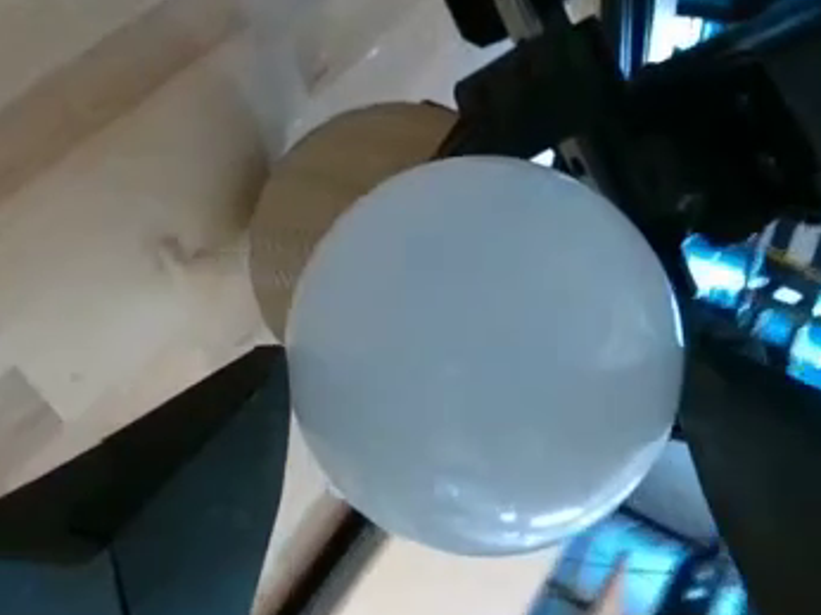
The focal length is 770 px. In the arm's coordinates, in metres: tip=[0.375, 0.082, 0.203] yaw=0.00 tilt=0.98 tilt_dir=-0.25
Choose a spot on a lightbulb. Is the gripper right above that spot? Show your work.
Lightbulb: at (482, 354)
Spot straight below the gripper: (494, 377)
Offset right in the image ≈ -0.006 m
Offset up in the image ≈ 0.009 m
Image right, in the arm's axes = (cos(yaw), sin(yaw)) = (cos(0.00), sin(0.00)) = (1.000, 0.000)
Image up, in the arm's axes = (-sin(yaw), cos(yaw)) = (0.000, 1.000)
Move = offset right * image right + offset up * image up = -0.006 * (1.000, 0.000) + 0.009 * (0.000, 1.000) = (-0.006, 0.009) m
Goal = tip + move = (0.375, 0.082) + (-0.006, 0.009) = (0.369, 0.091) m
Distance to move = sqrt((-0.006)^2 + 0.009^2) = 0.011 m
Lined up (within 0.02 m)? 0.011 < 0.02, so yes
